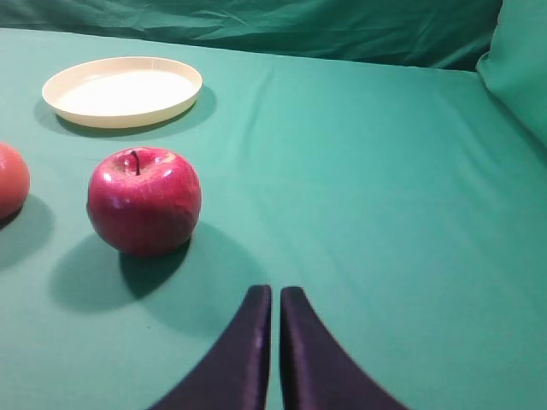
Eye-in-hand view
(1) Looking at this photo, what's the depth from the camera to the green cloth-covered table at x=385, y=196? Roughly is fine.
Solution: 39 centimeters.
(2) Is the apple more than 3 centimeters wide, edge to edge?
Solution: Yes.
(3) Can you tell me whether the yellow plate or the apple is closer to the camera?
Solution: The apple.
